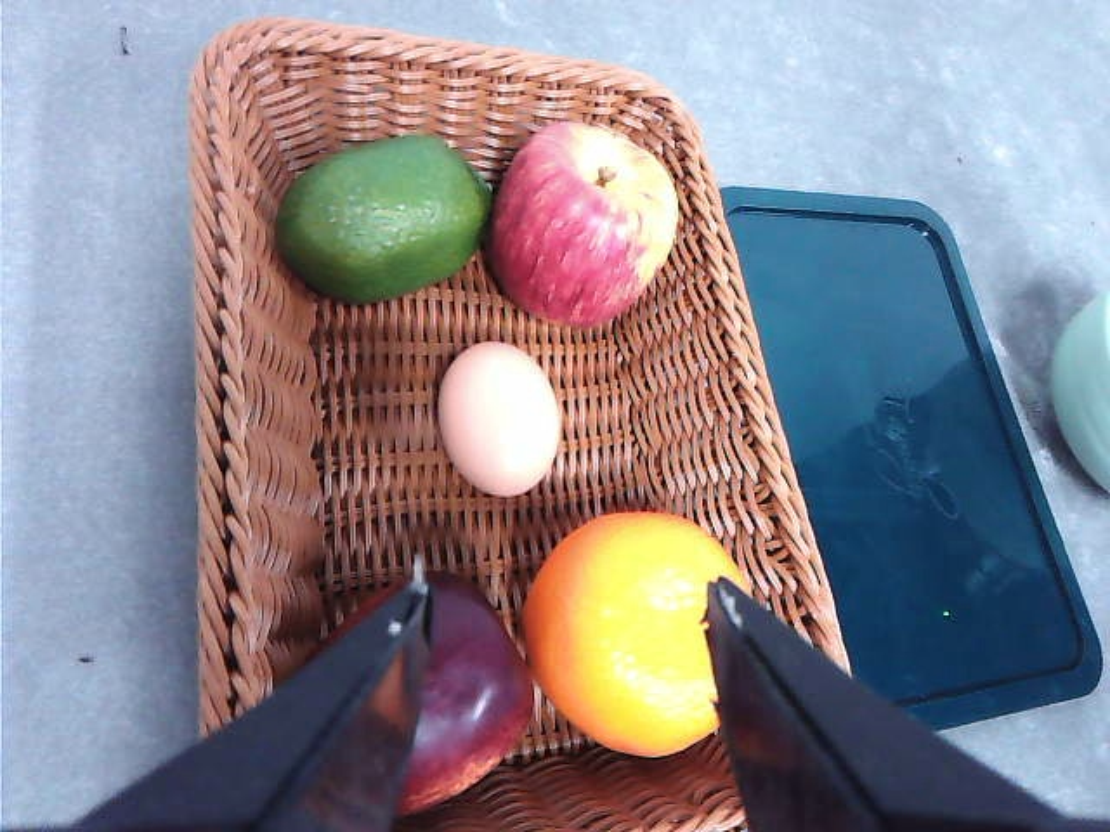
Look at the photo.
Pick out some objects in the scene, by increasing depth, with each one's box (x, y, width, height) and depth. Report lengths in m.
- red apple: [323, 574, 211, 241], 0.220 m
- orange fruit: [524, 513, 225, 243], 0.243 m
- green avocado: [276, 135, 215, 167], 0.273 m
- pink egg: [437, 341, 125, 156], 0.276 m
- red apple: [487, 121, 191, 205], 0.282 m
- brown wicker basket: [191, 19, 654, 811], 0.287 m
- dark blue tray: [723, 187, 378, 541], 0.372 m

